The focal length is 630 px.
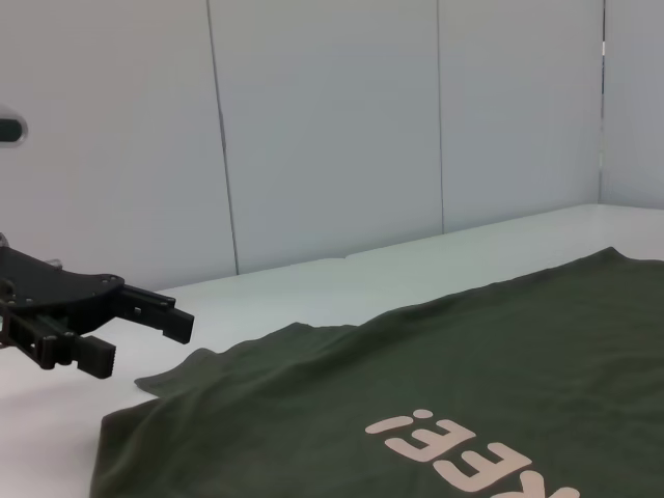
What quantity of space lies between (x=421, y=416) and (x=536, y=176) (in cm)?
86.6

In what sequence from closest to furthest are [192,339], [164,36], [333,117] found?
[192,339] → [164,36] → [333,117]

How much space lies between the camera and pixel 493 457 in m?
0.37

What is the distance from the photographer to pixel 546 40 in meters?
1.14

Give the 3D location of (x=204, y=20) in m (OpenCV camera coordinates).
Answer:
(-0.176, -0.304, 0.834)

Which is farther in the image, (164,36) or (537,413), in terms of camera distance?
(164,36)

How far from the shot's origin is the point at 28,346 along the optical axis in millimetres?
395

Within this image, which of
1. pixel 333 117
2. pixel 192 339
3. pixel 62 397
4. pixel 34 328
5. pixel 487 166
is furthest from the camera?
pixel 487 166

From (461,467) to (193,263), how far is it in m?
0.60

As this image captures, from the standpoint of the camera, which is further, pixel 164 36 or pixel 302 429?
pixel 164 36

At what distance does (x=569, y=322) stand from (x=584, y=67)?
0.78 meters

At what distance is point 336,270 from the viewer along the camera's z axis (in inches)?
34.41

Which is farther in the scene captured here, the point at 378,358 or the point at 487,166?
the point at 487,166

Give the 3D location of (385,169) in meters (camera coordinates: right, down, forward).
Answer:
(0.077, -0.133, 1.023)

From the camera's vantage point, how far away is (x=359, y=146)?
99.0cm

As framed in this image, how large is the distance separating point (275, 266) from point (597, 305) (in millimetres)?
472

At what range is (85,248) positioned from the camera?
2.667ft

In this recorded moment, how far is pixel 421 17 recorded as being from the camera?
3.292ft

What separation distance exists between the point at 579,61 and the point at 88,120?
2.896 ft

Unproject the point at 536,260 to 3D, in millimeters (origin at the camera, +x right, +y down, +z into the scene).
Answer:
(263, 13, 838)

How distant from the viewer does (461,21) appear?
104.3cm

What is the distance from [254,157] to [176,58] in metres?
0.17

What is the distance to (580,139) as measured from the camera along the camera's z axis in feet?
4.04
